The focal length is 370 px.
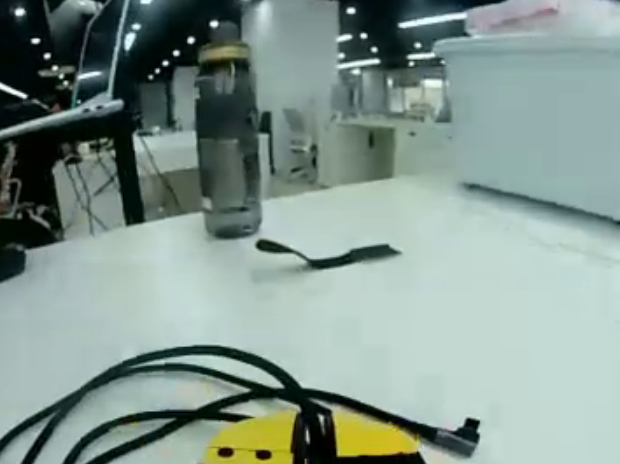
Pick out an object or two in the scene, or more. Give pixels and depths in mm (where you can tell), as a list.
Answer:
- black Velcro strap (328, 261): 348 mm
- black data cable (111, 377)
- white desktop (568, 340): 200 mm
- dark water bottle (230, 130)

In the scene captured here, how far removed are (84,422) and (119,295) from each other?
0.159 meters

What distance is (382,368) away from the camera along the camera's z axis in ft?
0.660

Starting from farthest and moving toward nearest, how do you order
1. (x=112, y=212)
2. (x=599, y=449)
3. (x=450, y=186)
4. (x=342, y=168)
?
1. (x=342, y=168)
2. (x=112, y=212)
3. (x=450, y=186)
4. (x=599, y=449)

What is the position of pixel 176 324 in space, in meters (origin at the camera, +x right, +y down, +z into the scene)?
(-0.098, 0.067, 0.252)

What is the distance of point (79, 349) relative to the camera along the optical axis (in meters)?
0.215

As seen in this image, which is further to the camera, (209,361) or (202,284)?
(202,284)

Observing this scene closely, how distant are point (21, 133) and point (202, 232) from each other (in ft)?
1.165

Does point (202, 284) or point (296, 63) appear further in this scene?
point (296, 63)

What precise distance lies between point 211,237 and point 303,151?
14.055 feet

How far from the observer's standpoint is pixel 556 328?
0.217 m

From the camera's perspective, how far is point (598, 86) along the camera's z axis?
37.6 cm

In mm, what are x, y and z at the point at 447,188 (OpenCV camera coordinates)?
(258, -83, 658)

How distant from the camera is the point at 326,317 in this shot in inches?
10.16

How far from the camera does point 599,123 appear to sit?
1.295 feet

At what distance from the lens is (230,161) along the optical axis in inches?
15.97

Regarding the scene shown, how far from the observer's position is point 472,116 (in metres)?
0.597

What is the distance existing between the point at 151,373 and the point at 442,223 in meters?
0.382
